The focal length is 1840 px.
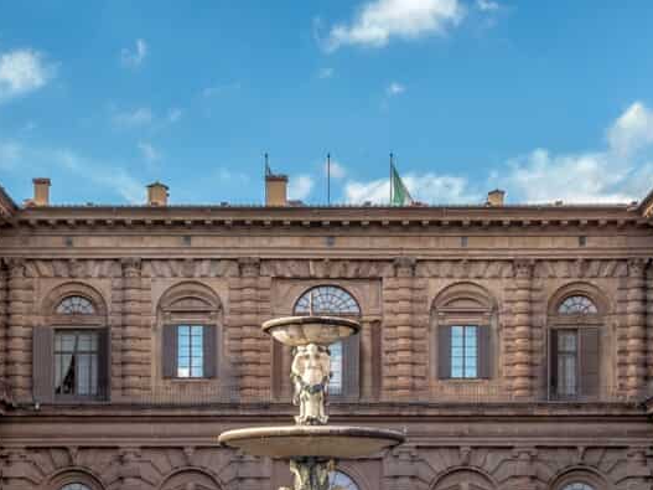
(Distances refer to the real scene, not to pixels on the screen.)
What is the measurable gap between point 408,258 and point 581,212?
18.3ft

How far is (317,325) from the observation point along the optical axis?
30.4m

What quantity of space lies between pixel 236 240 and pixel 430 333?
22.1ft

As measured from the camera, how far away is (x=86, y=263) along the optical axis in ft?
189

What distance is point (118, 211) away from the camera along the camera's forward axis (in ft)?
187

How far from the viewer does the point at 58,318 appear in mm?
57950

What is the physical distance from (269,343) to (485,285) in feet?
22.9

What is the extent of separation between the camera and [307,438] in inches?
1126

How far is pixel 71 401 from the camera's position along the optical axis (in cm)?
5729

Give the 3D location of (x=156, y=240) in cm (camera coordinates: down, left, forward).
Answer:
(-15, 531, 5741)

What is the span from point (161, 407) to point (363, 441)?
28.3 meters

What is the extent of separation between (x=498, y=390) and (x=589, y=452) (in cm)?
337

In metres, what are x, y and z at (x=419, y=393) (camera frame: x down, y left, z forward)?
(4.63, -2.89, 57.19)

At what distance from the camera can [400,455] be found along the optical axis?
56.6 metres

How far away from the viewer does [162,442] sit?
56484mm

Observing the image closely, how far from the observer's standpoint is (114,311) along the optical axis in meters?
57.5

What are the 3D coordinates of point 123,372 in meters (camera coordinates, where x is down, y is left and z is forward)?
(3.98, 6.34, 57.33)

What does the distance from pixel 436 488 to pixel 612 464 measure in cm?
549
